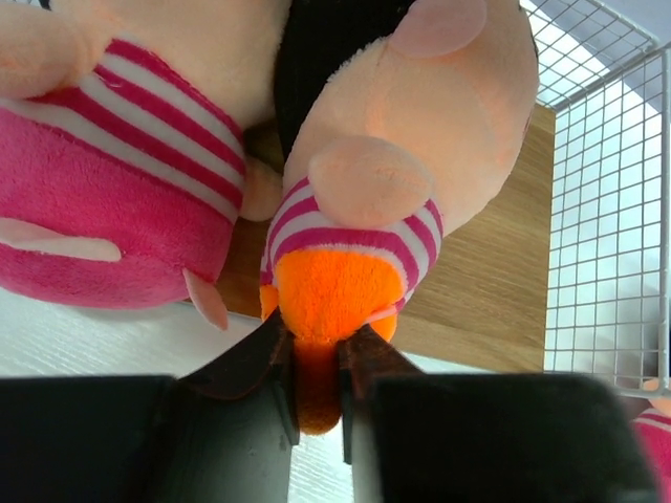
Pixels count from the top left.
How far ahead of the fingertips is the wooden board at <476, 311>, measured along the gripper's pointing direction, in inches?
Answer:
1.6 inches
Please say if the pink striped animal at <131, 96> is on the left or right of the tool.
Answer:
left
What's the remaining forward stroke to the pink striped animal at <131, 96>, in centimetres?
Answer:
2.1 centimetres
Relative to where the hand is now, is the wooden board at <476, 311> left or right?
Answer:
right
